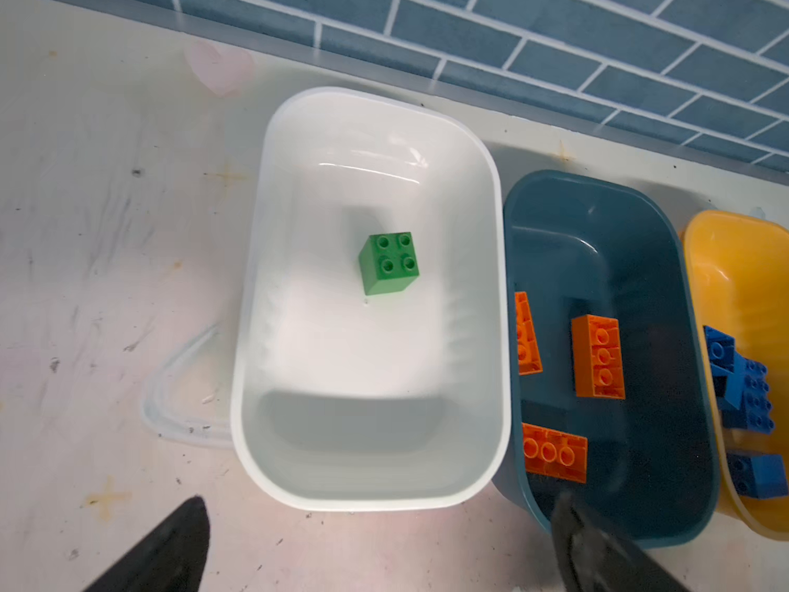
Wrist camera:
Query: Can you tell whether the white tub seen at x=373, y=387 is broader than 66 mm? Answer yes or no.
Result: Yes.
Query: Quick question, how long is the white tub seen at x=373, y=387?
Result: About 243 mm.
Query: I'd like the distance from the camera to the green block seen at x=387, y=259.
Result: About 242 mm.
